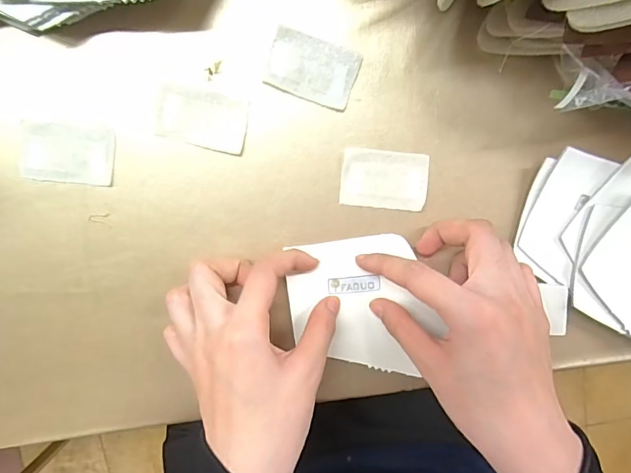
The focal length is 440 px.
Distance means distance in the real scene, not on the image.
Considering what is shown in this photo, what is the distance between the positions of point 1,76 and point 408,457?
15.43 inches

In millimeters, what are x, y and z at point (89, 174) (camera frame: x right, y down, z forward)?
(-139, -38, 271)

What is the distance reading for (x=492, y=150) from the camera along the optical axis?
0.280 m

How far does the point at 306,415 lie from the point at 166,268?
0.128 meters

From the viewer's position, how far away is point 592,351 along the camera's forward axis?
11.81 inches

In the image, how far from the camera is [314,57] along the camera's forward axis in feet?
0.875

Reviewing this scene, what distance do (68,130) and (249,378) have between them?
18.4 centimetres

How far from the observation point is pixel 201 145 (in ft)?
0.888

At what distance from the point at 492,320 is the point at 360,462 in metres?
0.194

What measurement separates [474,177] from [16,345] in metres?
0.316

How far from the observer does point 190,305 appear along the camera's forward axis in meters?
0.260

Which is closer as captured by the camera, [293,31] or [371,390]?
[293,31]

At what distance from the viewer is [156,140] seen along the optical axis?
27.0 centimetres

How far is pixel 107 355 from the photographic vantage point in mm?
291

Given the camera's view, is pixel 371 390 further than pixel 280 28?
Yes

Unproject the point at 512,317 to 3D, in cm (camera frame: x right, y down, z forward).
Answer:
(10.5, 4.3, 23.4)

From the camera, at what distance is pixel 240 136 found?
27.2 centimetres

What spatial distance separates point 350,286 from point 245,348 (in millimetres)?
87

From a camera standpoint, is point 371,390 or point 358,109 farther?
point 371,390

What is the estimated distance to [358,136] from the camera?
0.906ft

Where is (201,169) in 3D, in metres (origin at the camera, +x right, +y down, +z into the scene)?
(-0.071, -0.042, 0.274)
